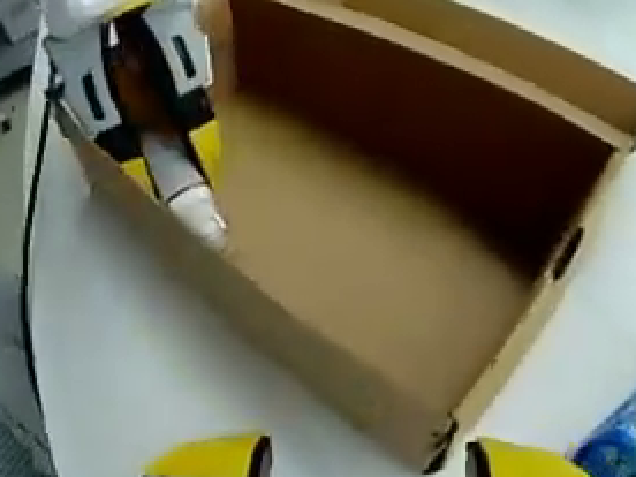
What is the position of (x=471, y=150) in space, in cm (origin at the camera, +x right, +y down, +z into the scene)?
(8.6, -4.9, 26.2)

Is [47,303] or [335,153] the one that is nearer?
[47,303]

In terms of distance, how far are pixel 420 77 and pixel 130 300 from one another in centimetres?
20.9

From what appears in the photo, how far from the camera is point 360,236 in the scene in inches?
11.03

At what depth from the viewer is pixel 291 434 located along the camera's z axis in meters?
0.214

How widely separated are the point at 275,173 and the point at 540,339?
0.192 metres

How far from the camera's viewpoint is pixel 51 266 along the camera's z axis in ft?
0.941

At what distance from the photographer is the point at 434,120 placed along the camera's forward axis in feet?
0.884

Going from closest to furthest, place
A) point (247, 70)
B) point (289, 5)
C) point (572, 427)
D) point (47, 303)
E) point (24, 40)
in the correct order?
point (572, 427)
point (47, 303)
point (289, 5)
point (247, 70)
point (24, 40)

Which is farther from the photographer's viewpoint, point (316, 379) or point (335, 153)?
point (335, 153)

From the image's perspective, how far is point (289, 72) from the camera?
336 millimetres

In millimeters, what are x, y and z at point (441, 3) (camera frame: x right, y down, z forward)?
(102, -200, 371)

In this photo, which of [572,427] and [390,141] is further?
[390,141]

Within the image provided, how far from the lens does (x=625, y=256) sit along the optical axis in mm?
258

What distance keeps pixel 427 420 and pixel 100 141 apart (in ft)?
0.737

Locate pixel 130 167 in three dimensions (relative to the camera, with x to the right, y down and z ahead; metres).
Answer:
(-0.110, -0.040, 0.268)

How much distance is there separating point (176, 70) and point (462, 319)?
20.8 centimetres

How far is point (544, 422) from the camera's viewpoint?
20.4 centimetres

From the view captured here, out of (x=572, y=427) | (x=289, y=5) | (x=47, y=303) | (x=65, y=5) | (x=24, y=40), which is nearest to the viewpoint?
(x=65, y=5)

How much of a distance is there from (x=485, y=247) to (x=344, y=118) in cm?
13.0

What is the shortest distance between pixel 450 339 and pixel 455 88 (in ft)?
0.435

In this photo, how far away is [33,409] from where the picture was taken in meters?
0.233

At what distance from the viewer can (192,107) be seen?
27.2cm
